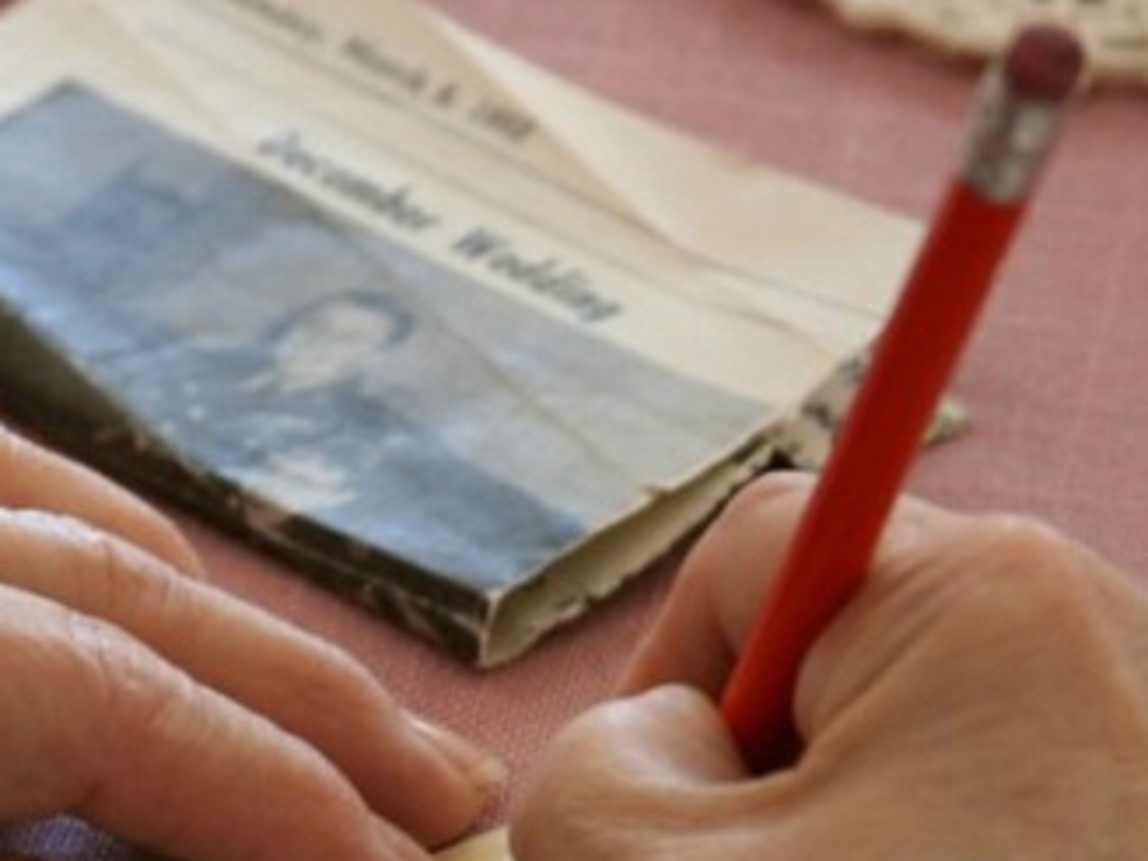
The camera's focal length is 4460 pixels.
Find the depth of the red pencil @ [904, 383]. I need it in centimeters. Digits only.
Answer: 56.0
